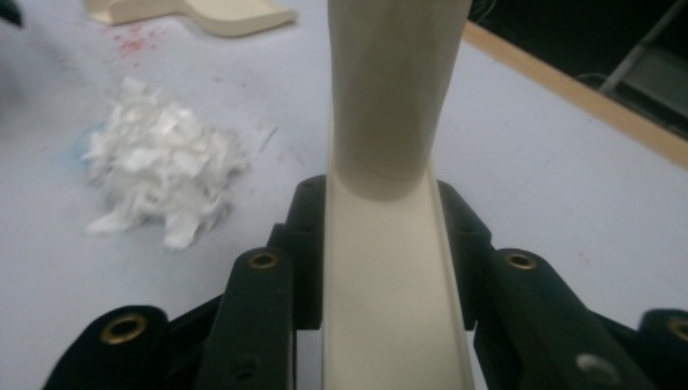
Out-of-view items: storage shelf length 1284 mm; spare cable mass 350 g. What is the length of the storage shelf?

The storage shelf is 1284 mm long.

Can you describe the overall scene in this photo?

A black gripper with brass-coloured fittings holds a cream plastic object over a pale work surface. A heap of white scraps lies to the left, with another cream plastic item and some reddish marks beyond it. The table has a tan edge, and the area past it is dark.

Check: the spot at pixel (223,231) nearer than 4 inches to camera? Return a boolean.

false

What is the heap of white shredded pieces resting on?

A pale tabletop

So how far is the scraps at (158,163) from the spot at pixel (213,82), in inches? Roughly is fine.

5

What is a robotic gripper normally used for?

It is used to grasp, hold and move objects.

